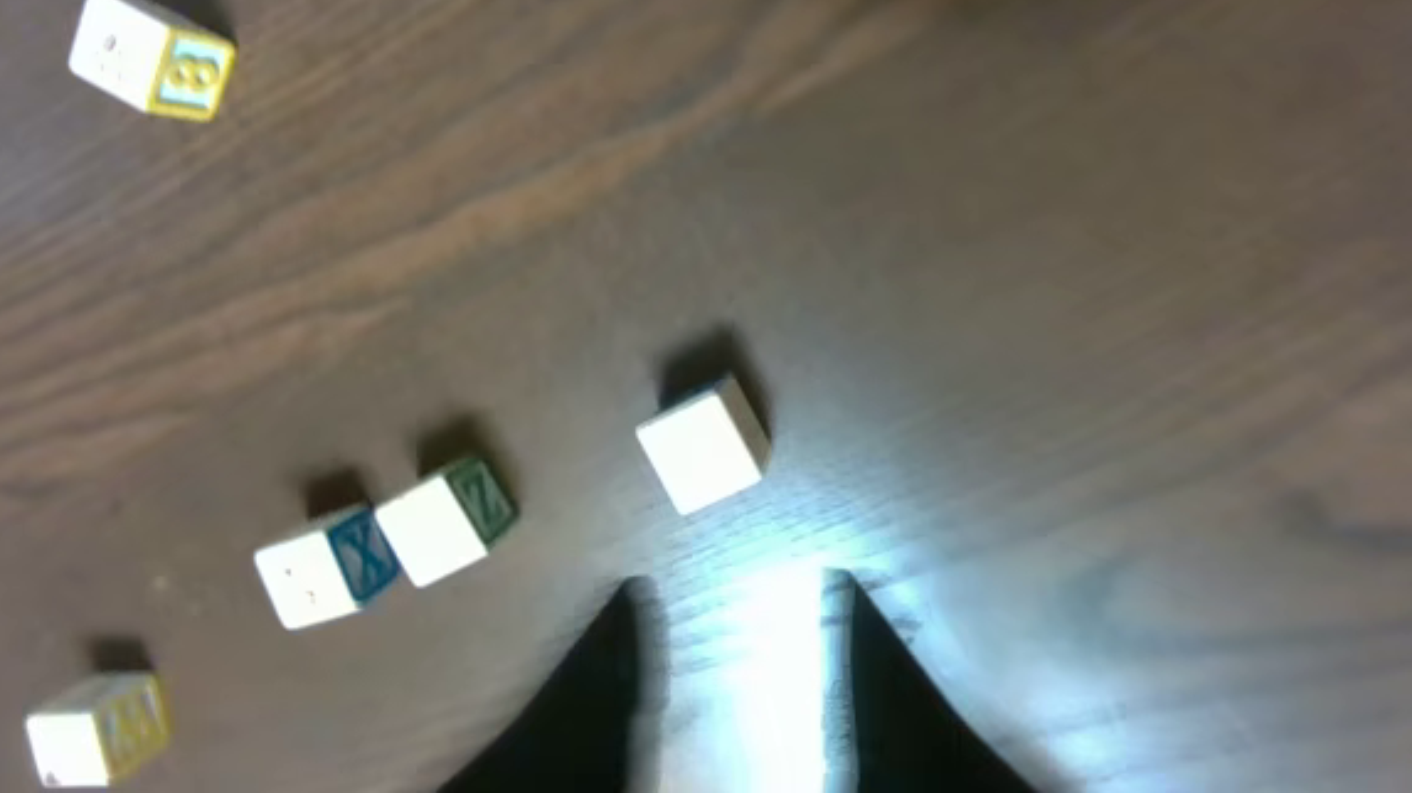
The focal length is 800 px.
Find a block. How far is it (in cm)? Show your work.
Location: (144, 52)
Edge pixels: (134, 107), (167, 9)
Size in pixels = √((167 - 134)² + (107 - 9)²) = 103 px
Real size ≈ 3.4 cm
Depth = focal length × real size / size in pixels = 800 × 3.4 / 103 = 26.4 cm
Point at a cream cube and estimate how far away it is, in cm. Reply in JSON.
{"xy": [99, 730], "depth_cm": 30.8}
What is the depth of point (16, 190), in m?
0.307
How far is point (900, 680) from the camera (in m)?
0.067
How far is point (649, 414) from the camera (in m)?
0.280
